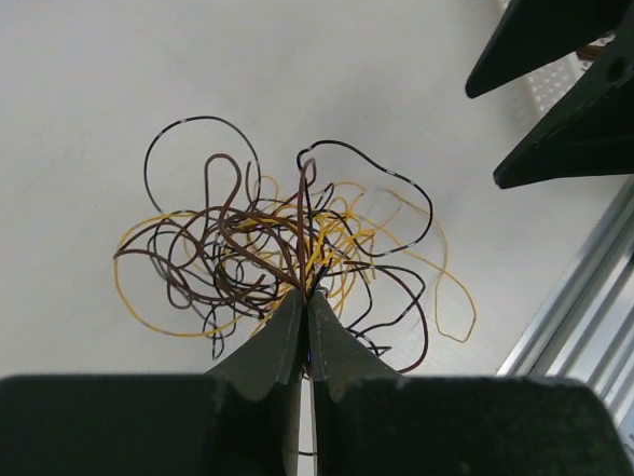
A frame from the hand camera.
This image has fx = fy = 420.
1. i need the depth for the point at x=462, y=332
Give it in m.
about 0.414 m
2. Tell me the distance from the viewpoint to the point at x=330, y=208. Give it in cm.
about 41.6 cm
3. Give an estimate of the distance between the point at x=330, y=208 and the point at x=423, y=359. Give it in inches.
about 6.7 in
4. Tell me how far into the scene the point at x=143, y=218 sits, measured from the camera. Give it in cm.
about 38.7 cm
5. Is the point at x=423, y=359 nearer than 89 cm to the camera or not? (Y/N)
Y
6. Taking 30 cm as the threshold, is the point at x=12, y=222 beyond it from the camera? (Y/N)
Y
